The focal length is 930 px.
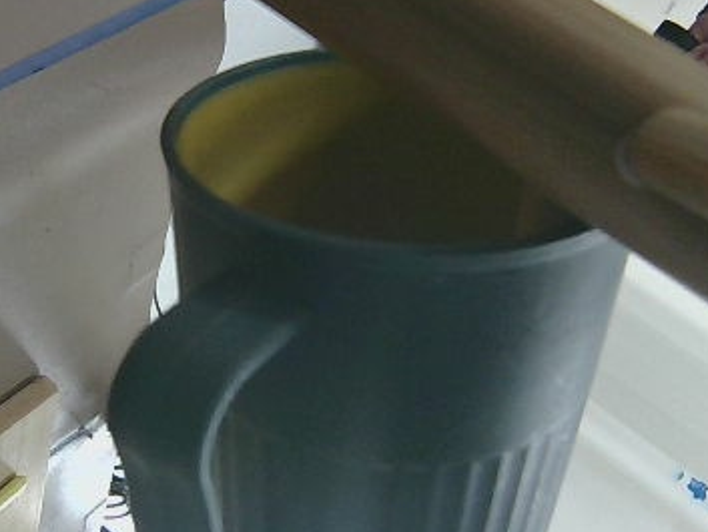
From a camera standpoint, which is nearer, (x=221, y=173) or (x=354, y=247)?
(x=354, y=247)

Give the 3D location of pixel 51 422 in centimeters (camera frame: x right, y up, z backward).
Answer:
(-20.8, -10.8, -62.2)

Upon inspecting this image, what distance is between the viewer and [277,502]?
0.162m

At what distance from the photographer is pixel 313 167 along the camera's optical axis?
0.552 feet

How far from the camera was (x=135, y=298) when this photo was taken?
0.653m

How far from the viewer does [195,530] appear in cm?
13.3

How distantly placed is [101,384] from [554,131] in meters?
0.621

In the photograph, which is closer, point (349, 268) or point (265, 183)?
point (349, 268)

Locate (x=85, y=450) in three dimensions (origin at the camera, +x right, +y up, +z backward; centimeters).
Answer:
(-22.5, -15.5, -76.1)

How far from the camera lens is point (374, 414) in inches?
5.71

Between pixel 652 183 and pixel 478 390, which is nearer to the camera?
pixel 652 183

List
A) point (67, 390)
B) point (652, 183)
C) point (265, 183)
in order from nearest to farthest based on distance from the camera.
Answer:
point (652, 183) → point (265, 183) → point (67, 390)

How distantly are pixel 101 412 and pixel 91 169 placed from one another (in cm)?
30.4

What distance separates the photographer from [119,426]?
0.415 feet

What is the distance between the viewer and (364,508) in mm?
158

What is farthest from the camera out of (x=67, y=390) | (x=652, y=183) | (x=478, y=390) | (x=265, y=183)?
(x=67, y=390)

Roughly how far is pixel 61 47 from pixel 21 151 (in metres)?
0.055

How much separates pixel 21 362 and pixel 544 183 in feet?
1.623

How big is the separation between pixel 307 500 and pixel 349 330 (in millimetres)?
40

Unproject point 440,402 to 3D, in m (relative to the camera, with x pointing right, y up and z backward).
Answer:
(0.013, -0.021, -0.144)

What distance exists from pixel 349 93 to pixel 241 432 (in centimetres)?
6.2

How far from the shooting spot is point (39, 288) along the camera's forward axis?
52.1 centimetres

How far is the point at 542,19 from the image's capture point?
0.125 m
